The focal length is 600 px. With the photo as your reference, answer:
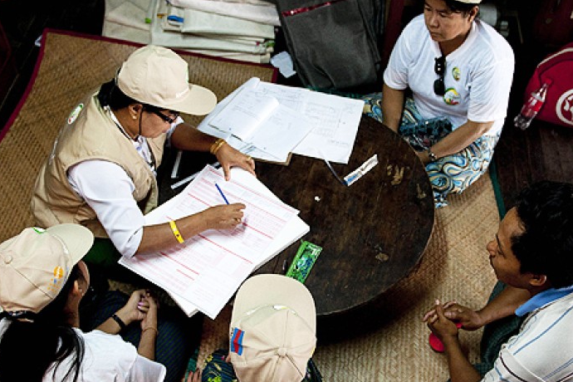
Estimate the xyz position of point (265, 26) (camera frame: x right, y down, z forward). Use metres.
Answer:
(-0.10, -0.80, 2.96)

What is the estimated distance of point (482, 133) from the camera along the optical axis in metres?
2.21

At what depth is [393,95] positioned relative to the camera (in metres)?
2.41

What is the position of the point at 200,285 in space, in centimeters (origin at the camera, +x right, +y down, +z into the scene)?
(-23, 26, 164)

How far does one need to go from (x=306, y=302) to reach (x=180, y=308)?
60 cm

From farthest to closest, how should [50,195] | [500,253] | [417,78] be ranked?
[417,78] > [50,195] > [500,253]

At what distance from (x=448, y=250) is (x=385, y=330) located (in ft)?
1.46

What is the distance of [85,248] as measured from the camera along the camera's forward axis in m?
1.52

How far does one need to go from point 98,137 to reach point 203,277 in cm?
48

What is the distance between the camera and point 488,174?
2.61 metres

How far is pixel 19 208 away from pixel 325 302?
4.72 feet

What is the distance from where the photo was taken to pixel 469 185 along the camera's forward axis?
252 centimetres

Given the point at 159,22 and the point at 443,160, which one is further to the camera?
the point at 159,22

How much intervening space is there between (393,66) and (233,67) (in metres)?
0.93

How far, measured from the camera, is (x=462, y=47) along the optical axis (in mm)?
2115

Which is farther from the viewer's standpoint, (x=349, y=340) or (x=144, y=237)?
(x=349, y=340)

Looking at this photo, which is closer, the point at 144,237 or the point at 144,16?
the point at 144,237

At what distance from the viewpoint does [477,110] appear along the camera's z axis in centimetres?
213

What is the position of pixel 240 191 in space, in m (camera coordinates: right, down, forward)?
(-0.14, 0.00, 1.86)

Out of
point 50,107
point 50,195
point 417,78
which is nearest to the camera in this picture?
point 50,195

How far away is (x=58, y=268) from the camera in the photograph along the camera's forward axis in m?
1.40

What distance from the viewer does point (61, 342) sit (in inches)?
54.4

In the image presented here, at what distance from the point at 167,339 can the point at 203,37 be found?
1.66 m
